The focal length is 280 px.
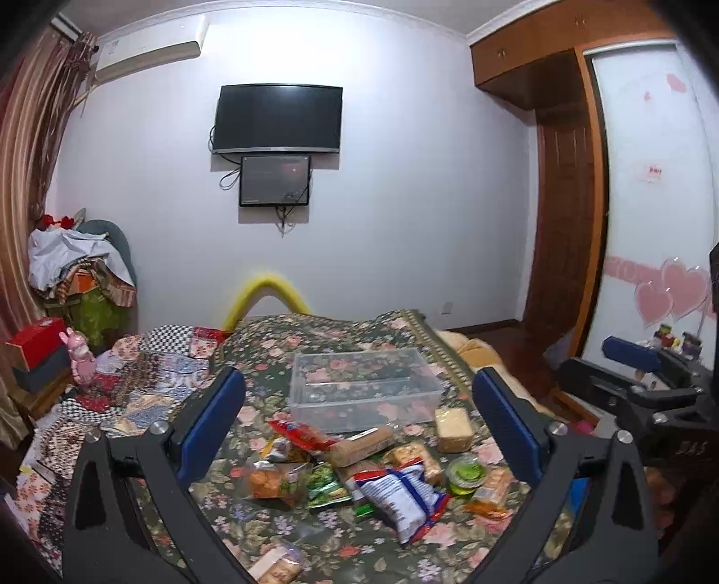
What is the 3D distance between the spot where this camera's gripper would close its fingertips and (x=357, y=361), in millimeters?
439

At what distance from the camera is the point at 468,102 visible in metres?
1.62

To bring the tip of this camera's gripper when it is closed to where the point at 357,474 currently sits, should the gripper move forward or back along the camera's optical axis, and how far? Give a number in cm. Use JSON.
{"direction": "forward", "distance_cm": 14.0}

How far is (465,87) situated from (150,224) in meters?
2.38

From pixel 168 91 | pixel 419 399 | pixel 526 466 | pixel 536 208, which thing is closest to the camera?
pixel 526 466

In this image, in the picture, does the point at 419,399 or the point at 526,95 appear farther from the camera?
the point at 526,95

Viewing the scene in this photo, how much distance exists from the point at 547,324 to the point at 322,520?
2.31 metres

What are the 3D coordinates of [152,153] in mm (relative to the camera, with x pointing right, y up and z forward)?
(-1244, 818, 1145)

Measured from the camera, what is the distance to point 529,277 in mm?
2116

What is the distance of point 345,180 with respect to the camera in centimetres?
155.4

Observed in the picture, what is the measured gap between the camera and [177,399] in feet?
2.30

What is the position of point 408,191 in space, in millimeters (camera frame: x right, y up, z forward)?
(311, 640, 1685)

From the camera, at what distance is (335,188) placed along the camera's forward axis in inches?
60.99

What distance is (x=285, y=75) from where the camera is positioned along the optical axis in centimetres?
125.2

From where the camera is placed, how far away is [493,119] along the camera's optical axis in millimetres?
1713

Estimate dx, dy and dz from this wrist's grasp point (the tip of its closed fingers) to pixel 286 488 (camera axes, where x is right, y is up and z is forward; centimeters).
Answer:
(-8.8, -20.4, 13.1)

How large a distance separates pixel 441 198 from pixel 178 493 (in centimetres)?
194.8

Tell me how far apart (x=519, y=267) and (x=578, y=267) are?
0.62 meters

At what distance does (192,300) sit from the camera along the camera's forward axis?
57.21 inches

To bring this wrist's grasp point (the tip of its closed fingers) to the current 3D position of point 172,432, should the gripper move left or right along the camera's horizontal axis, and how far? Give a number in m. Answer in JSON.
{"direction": "left", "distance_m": 0.059}

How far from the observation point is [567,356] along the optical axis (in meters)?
1.14

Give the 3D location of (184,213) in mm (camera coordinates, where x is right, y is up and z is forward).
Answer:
(-1020, 446, 1317)

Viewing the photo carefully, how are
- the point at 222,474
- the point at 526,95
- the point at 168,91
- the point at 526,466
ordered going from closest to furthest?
the point at 526,466 → the point at 222,474 → the point at 168,91 → the point at 526,95

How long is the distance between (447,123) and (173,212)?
188.0 centimetres

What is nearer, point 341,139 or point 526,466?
point 526,466

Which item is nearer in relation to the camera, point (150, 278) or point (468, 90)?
point (150, 278)

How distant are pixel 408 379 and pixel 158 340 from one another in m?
0.92
